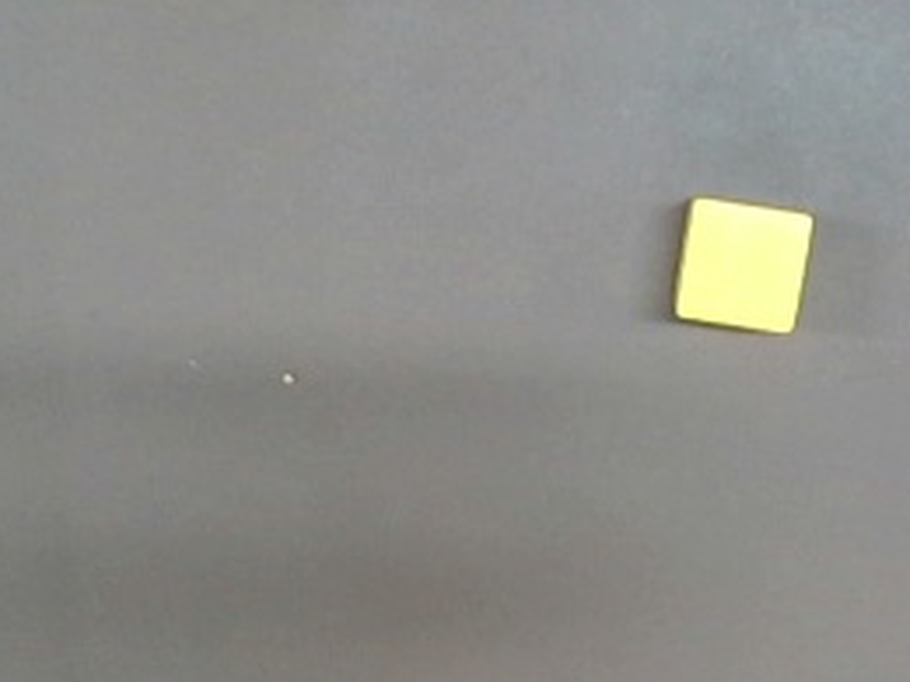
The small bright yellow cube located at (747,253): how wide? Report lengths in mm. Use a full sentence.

A gripper closing on the small bright yellow cube located at (747,253) needs an opening of about 49 mm.

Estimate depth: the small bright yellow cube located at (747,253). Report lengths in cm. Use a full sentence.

In camera coordinates, the small bright yellow cube located at (747,253) has a depth of 56.1 cm.

